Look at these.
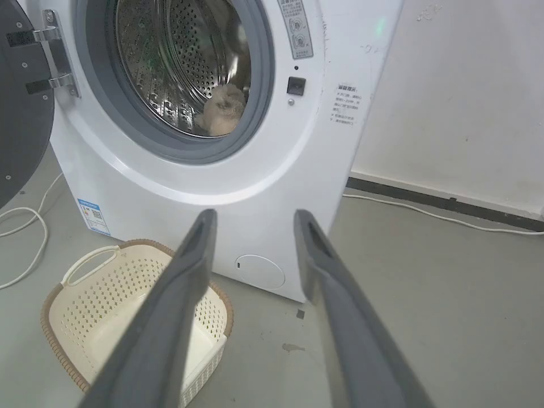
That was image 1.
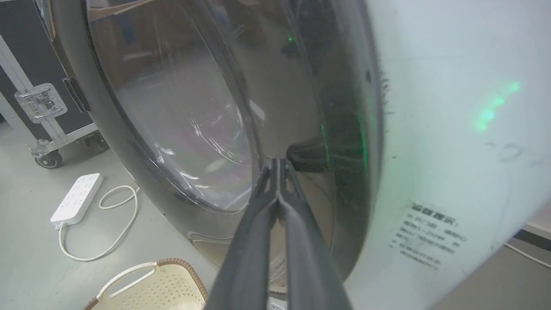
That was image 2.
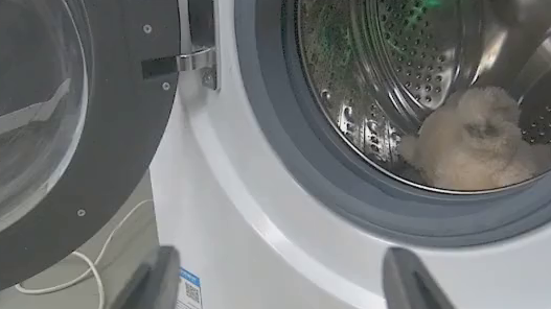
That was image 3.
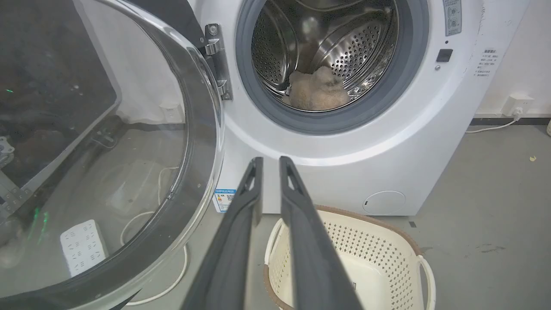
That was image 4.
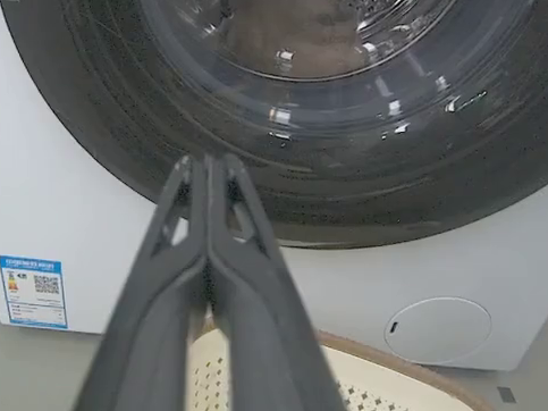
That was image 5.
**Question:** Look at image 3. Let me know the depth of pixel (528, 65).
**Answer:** roughly 28 inches

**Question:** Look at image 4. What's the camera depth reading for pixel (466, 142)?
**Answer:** roughly 36 inches

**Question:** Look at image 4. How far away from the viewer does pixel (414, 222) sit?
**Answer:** roughly 25 inches

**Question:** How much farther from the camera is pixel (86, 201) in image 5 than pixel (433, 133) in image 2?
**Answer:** 18 inches

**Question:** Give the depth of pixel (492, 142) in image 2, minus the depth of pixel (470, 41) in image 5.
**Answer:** -15 inches

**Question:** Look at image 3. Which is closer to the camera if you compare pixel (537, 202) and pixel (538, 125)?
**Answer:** pixel (537, 202)

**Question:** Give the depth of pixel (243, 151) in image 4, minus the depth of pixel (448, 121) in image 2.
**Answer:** 17 inches

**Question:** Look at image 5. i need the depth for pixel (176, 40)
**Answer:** roughly 18 inches

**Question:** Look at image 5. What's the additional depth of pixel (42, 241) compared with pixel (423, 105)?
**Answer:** roughly 3 inches

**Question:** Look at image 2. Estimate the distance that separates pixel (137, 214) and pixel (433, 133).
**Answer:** roughly 34 inches

